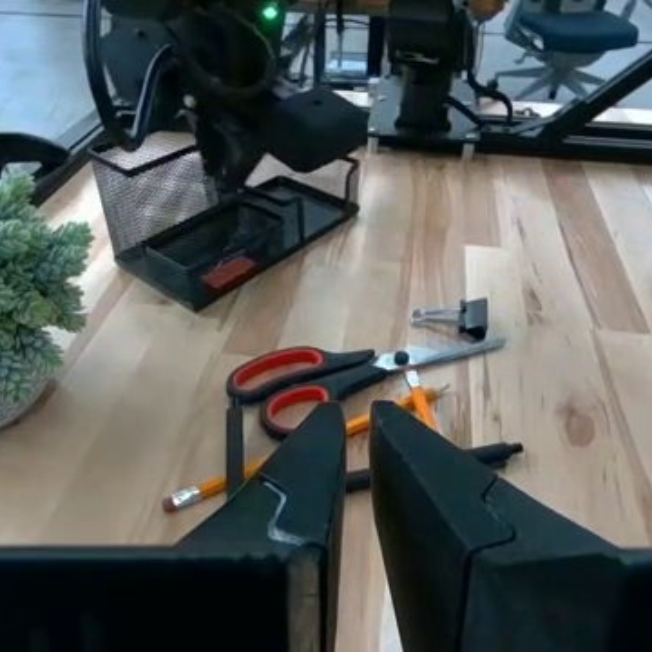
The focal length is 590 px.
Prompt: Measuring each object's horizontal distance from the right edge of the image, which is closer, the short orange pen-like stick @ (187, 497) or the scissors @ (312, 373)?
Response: the scissors

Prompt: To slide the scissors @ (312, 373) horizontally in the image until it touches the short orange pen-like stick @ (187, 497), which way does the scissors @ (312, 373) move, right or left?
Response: left

